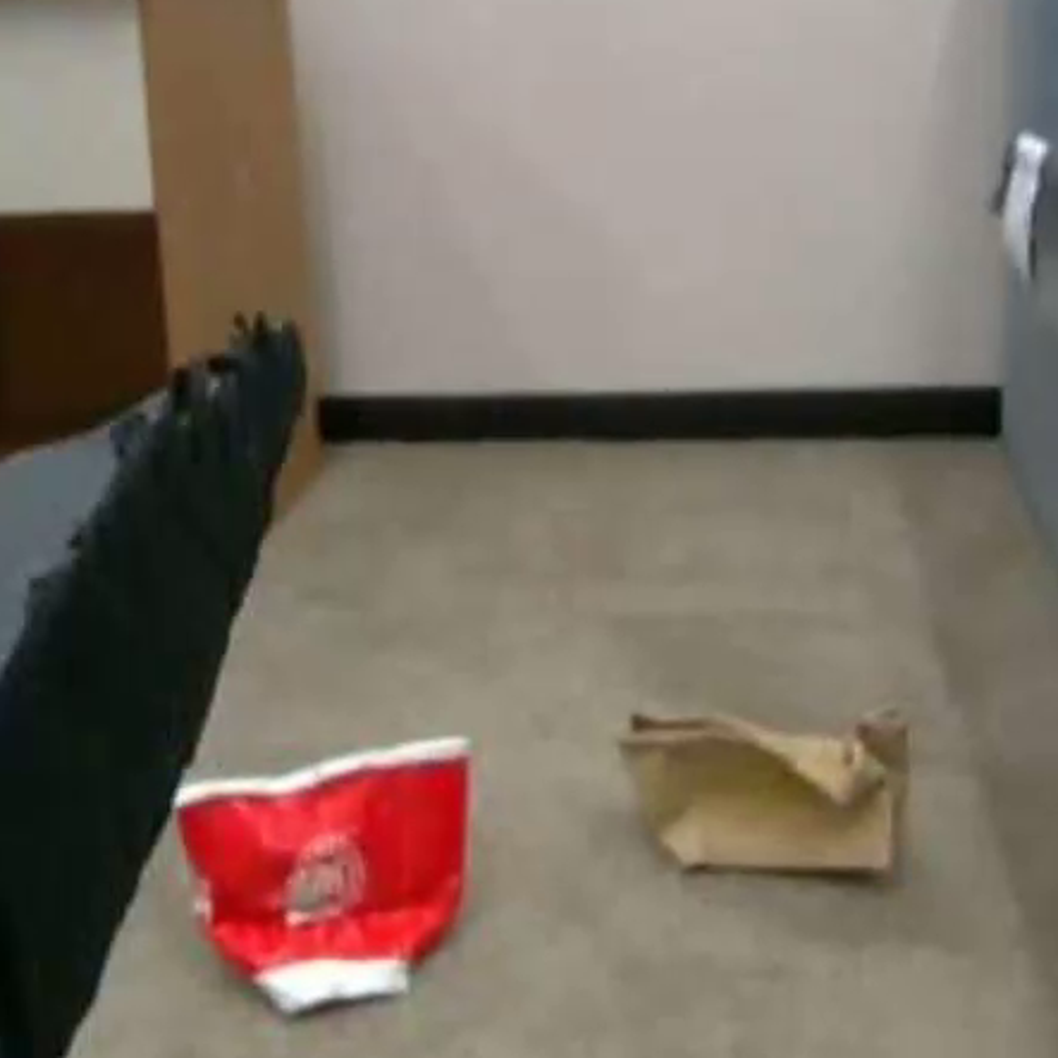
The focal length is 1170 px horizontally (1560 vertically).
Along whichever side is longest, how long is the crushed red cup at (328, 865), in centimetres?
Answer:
15.0 cm
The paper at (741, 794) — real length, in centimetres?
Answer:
17.0 cm
